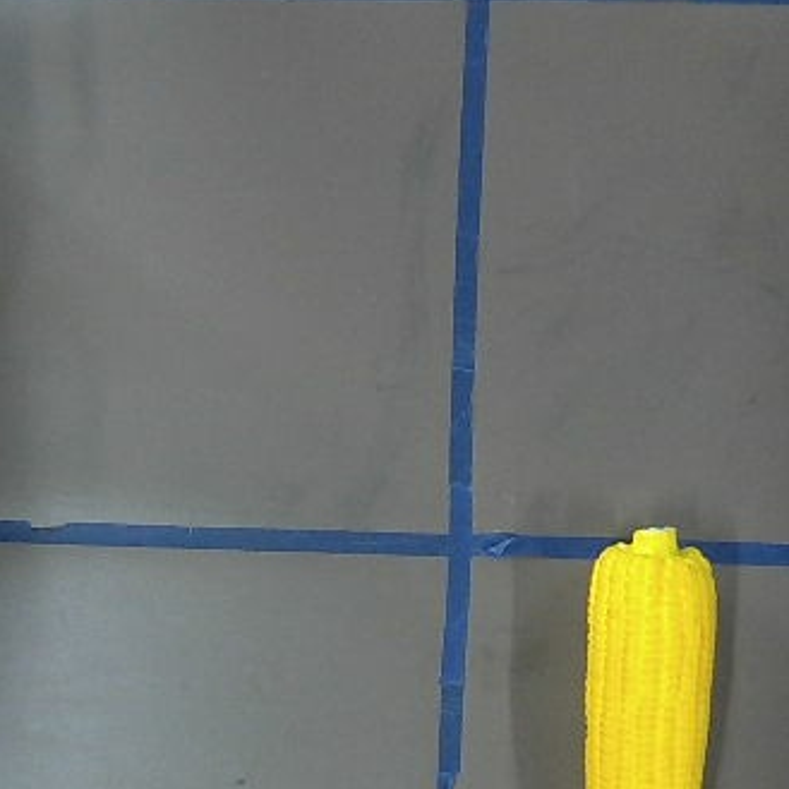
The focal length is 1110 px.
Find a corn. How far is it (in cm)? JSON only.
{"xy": [651, 588], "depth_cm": 44.2}
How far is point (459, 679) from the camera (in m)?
0.491
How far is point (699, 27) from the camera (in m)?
0.467
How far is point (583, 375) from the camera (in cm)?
48.0
